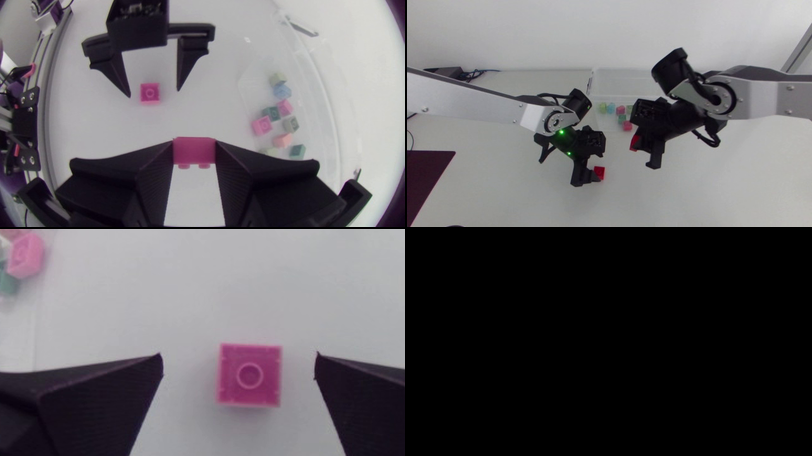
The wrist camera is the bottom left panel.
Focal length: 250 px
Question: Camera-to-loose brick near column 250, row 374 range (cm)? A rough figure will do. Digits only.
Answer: 13

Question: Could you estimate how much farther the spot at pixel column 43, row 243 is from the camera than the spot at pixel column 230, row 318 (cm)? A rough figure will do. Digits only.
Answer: 4

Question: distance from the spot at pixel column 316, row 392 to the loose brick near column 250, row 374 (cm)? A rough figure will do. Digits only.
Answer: 4

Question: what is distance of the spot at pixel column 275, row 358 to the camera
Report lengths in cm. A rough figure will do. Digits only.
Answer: 12

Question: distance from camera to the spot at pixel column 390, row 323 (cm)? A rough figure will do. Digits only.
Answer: 13

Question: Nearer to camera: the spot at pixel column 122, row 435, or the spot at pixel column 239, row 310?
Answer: spot at pixel column 122, row 435

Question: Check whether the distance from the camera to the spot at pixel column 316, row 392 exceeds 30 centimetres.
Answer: Nope

